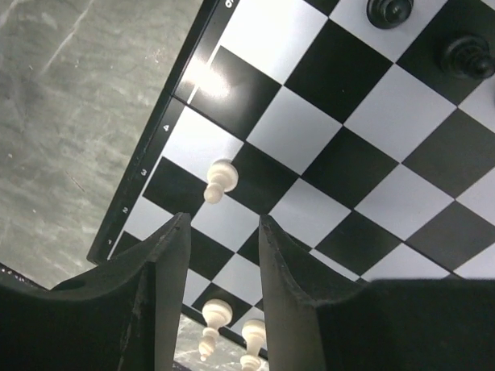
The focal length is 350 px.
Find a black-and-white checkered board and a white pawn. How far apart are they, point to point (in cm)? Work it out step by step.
Black-and-white checkered board: pixel (413, 185), depth: about 16.0 cm
White pawn: pixel (223, 177), depth: about 17.7 cm
Difference across the image: about 8.8 cm
Depth difference = 17.7 - 16.0 = 1.7 cm
Straight-line distance = sqrt(difference across the image^2 + depth difference^2) = sqrt(8.8^2 + 1.7^2) = 9.0 cm
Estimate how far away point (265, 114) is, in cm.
15.8
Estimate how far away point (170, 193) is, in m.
0.193
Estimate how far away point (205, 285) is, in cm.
22.3
